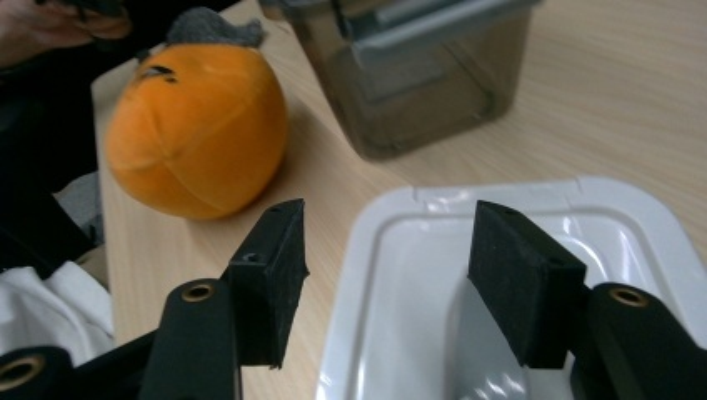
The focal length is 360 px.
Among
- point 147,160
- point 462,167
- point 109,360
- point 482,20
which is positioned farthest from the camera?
point 462,167

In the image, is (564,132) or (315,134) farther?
(315,134)

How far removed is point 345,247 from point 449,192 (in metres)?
0.07

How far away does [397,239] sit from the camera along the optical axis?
21.8 centimetres

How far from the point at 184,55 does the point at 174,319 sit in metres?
0.22

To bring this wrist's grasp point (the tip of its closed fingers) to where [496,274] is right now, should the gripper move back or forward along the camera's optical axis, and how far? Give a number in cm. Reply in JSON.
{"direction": "back", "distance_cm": 2.3}

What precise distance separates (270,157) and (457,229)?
0.431 feet

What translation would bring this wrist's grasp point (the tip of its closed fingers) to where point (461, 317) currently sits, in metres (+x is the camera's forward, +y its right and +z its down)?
(0.070, 0.045, 0.053)

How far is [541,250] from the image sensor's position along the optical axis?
73mm

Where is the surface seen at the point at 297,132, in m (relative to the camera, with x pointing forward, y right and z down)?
(0.323, -0.050, -0.060)

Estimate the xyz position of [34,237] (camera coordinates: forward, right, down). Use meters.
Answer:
(0.498, -0.442, 0.052)

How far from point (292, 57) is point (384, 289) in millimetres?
316

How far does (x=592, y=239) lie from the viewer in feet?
0.62

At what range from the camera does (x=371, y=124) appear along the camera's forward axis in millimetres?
237

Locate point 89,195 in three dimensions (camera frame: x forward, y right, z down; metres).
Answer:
(1.571, -1.154, -0.017)

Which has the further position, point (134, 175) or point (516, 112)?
point (516, 112)

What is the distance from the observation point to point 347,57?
192mm

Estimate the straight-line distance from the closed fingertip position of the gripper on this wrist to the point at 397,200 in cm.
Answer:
11.7

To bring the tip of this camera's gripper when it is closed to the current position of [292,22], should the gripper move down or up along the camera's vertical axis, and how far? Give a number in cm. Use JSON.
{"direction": "up", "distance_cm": 9.3}

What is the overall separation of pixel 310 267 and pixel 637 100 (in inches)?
9.54

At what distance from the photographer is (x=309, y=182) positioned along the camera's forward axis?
0.909ft

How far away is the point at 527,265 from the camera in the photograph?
75 mm

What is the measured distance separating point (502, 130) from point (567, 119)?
43mm

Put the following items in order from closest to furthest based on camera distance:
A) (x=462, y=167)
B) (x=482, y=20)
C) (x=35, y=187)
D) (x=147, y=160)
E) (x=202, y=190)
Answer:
1. (x=482, y=20)
2. (x=147, y=160)
3. (x=202, y=190)
4. (x=462, y=167)
5. (x=35, y=187)

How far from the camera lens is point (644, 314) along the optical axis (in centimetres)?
6.1

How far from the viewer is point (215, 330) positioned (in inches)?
2.26

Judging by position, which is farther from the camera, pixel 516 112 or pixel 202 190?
pixel 516 112
